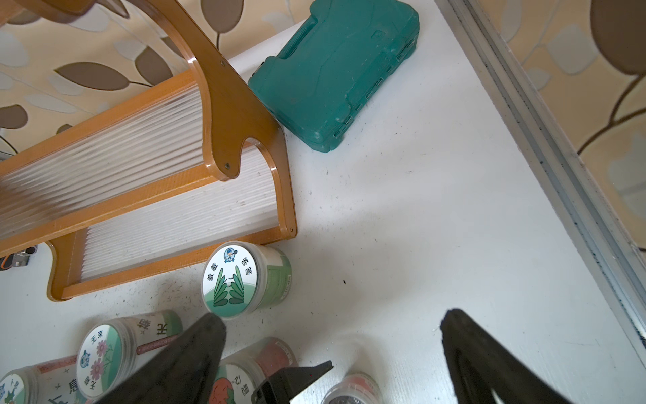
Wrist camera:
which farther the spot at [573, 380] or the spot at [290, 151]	The spot at [290, 151].
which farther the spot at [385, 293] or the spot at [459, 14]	The spot at [459, 14].
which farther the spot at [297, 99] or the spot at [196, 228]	The spot at [196, 228].
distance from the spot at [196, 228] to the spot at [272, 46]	0.38 metres.
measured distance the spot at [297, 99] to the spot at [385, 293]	0.29 metres.
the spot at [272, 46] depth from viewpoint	0.48 metres.
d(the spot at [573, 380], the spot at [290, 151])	0.44 metres.
